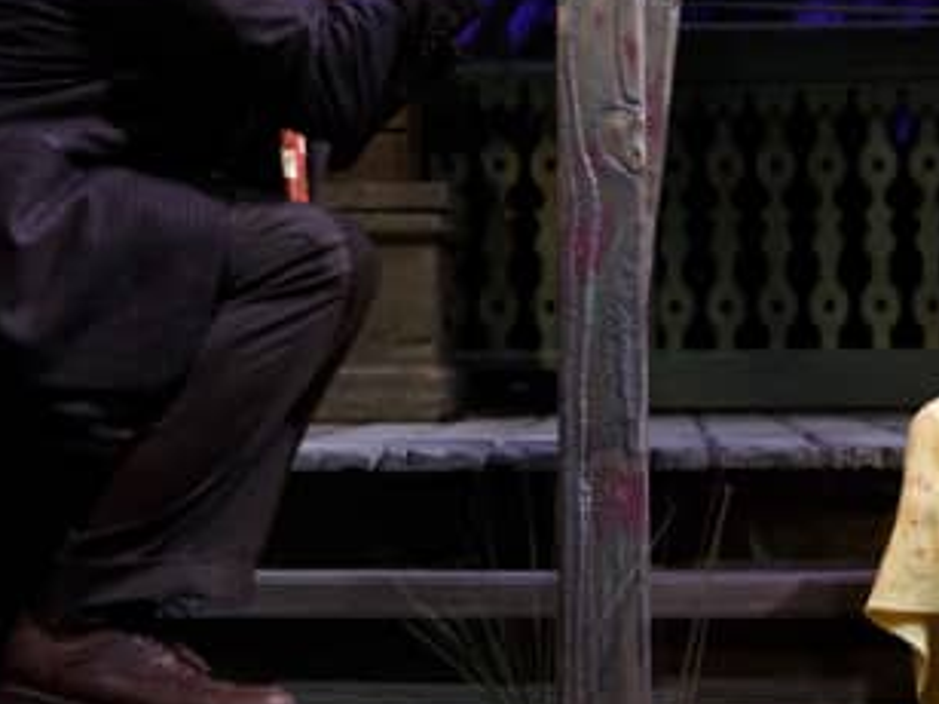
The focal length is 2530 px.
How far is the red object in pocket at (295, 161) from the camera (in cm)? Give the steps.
Edges: (293, 129), (298, 203)
Real size ~ 10.7 cm
Size in the image = sqrt((298 - 293)**2 + (203 - 129)**2) = 74 px
Distance from the camera = focal length * real size / size in the image = 2530 * 10.7 / 74 = 365.8 cm
